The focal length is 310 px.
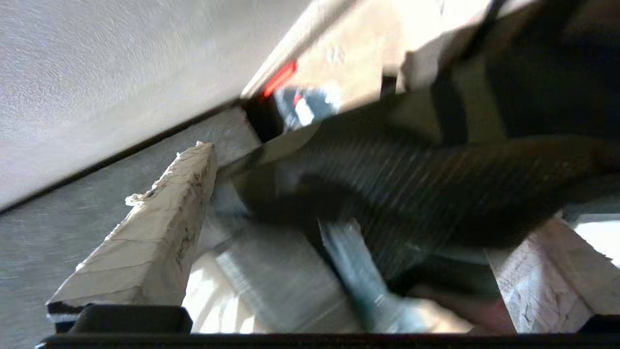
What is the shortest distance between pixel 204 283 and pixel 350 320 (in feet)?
1.341

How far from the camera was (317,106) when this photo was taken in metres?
0.637

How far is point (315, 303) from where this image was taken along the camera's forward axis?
0.788 m

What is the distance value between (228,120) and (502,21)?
1.738ft

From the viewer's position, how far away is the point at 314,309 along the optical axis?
786 millimetres

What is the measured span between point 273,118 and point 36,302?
23.39 inches

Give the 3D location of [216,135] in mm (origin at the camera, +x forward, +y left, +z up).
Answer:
(670, 204, 86)

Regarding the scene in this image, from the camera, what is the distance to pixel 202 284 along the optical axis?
67.3cm

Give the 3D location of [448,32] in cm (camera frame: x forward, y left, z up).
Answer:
(35.3, -15.7, 16.2)

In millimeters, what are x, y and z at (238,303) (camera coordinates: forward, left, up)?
(703, 165, -289)

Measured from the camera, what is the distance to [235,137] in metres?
0.687

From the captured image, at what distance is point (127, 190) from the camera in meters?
0.601

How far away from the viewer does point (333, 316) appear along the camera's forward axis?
0.812m

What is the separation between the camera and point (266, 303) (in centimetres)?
73.0

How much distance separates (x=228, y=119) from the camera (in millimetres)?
683
